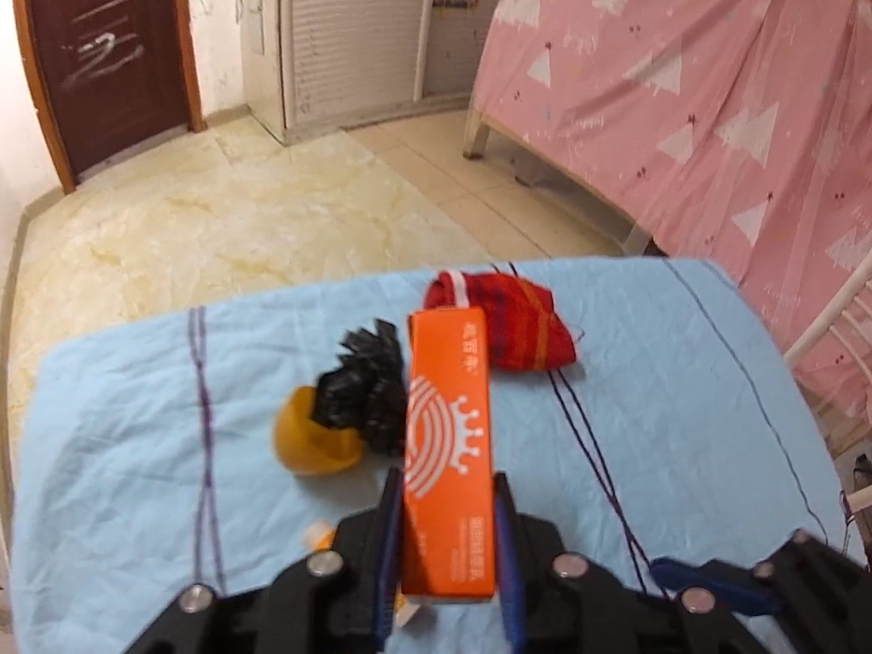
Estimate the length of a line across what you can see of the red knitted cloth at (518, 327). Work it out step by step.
Physical size ≈ 8.4 cm
Opposite edges: (454, 271), (563, 367)
Size in the image = √((563 − 454)² + (367 − 271)²) = 145 px
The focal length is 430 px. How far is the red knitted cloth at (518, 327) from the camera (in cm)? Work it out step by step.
Distance = focal length × physical size ÷ size in the image = 430 × 8.4 ÷ 145 = 24.9 cm
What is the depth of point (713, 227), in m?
1.065
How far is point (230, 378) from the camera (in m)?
0.214
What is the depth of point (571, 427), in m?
0.229
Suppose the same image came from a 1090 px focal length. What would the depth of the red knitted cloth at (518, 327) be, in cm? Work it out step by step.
Distance = focal length × physical size ÷ size in the image = 1090 × 8.4 ÷ 145 = 63.1 cm
